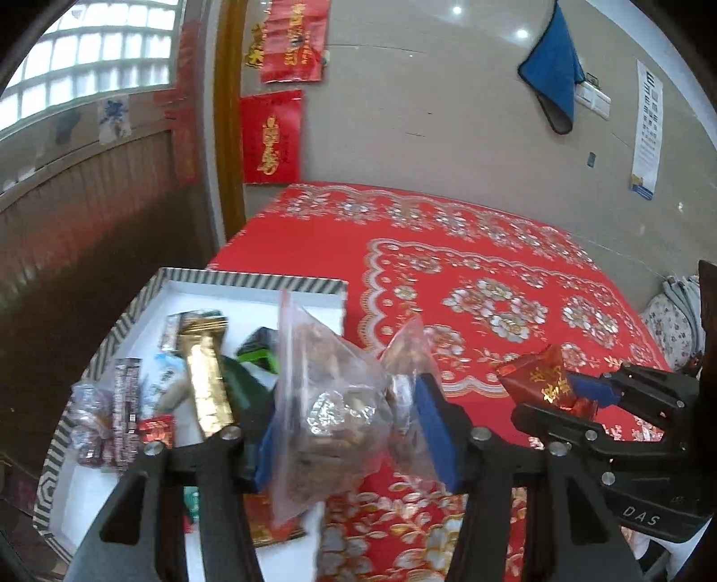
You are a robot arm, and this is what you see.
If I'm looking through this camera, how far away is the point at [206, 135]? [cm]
50.1 cm
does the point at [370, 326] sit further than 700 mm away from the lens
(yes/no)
no
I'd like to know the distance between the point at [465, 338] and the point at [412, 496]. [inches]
7.0 in
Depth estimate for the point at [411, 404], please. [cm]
10.5 cm
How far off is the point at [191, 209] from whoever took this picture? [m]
0.557 m
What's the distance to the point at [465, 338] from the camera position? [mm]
280 mm
